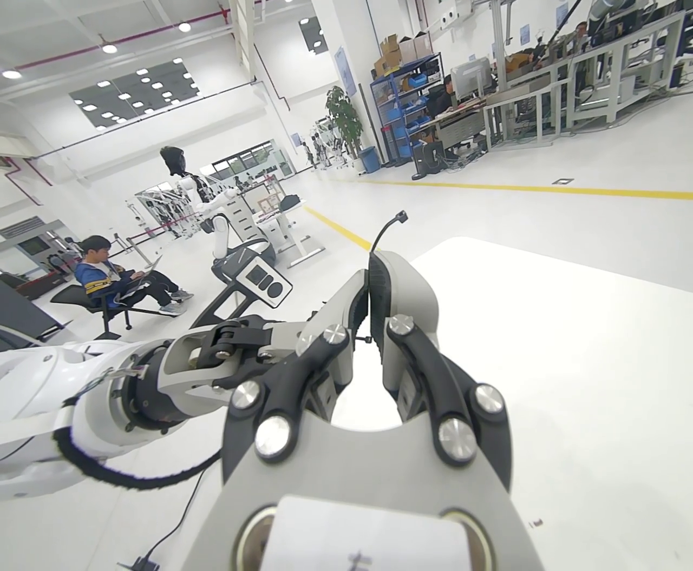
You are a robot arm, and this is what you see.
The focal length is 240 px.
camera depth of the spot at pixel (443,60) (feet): 15
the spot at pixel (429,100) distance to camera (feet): 13
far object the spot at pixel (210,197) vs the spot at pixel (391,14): spot at pixel (391,14)
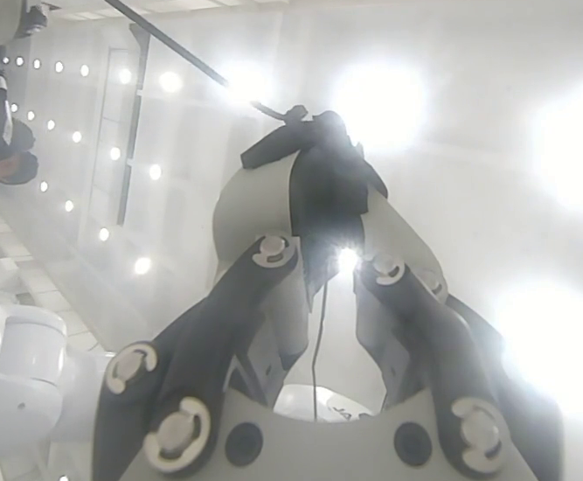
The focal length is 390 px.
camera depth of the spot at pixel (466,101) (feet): 11
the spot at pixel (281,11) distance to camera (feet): 15
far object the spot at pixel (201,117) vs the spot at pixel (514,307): spot at pixel (201,117)
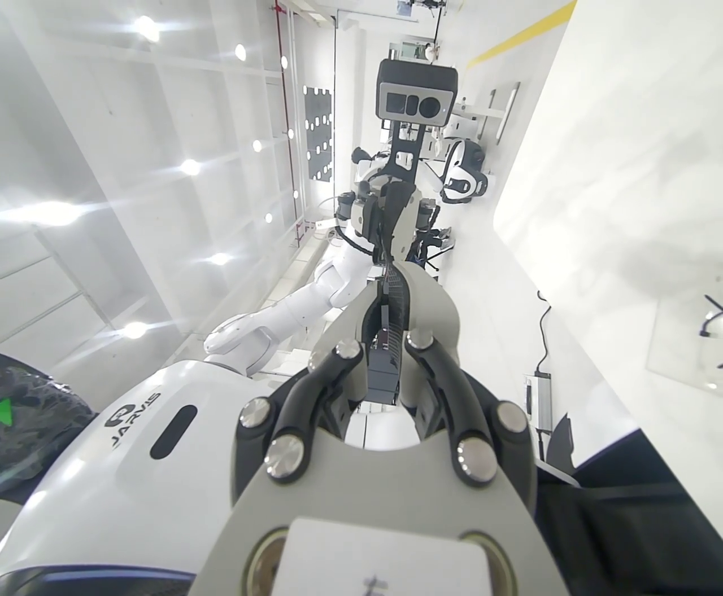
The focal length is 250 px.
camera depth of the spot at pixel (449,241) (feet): 12
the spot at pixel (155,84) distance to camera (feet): 13
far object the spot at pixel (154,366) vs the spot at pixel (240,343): spot at pixel (154,366)
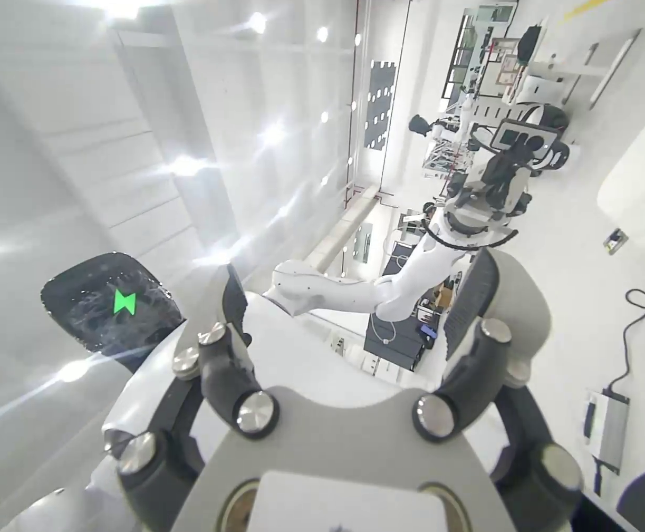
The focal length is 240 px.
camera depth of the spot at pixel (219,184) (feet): 16
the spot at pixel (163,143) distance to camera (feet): 14
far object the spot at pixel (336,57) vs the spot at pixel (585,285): spot at pixel (336,57)
